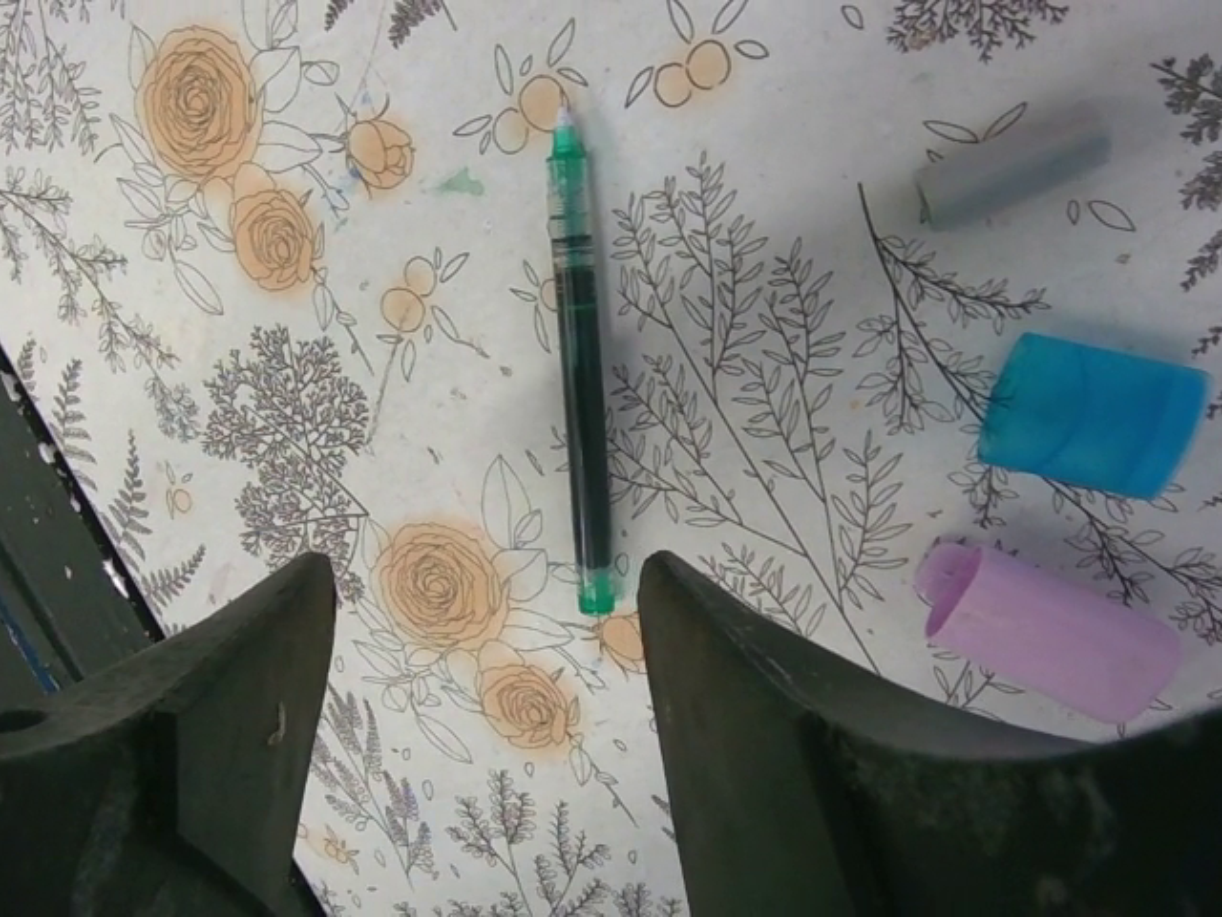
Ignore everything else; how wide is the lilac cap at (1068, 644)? approx. 2.3 cm
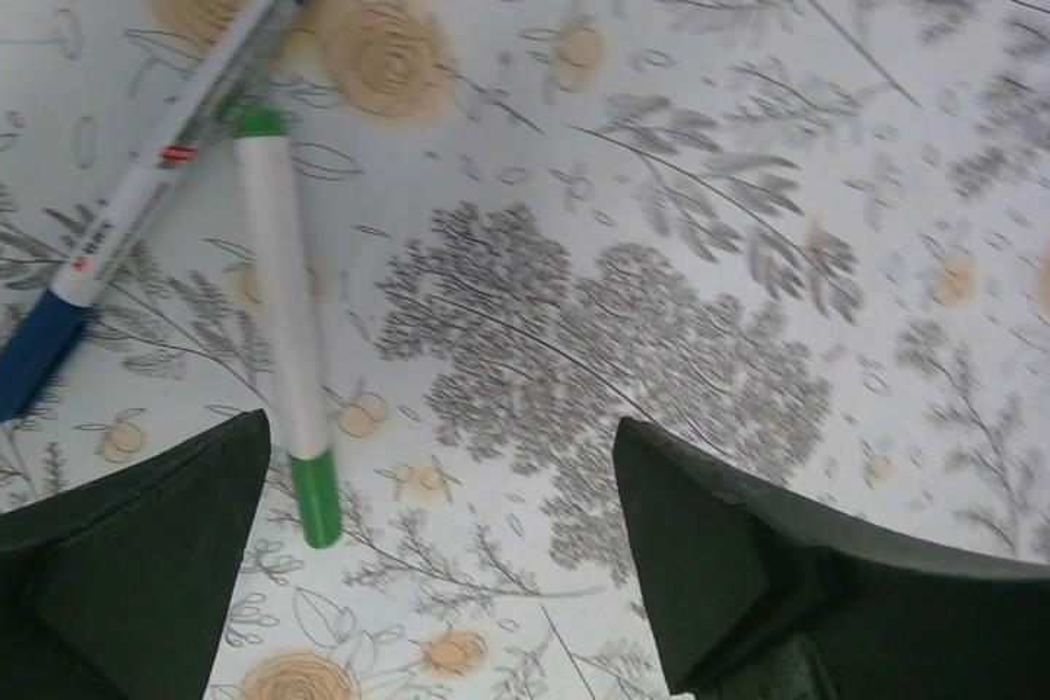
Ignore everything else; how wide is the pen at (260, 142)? approx. 1.4 cm
